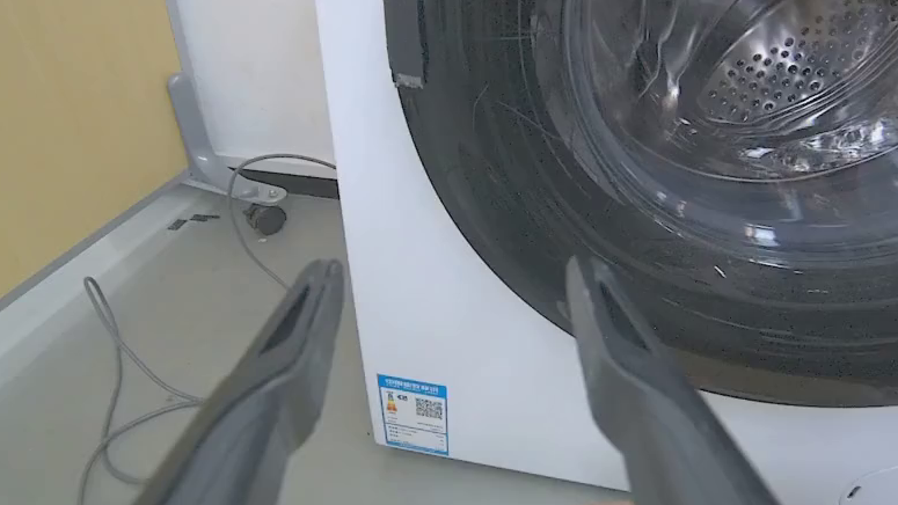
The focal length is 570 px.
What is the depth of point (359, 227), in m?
0.44
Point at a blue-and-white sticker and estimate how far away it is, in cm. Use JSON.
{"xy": [411, 399], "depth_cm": 54.6}
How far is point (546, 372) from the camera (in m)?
0.49
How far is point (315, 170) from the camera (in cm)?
107.6
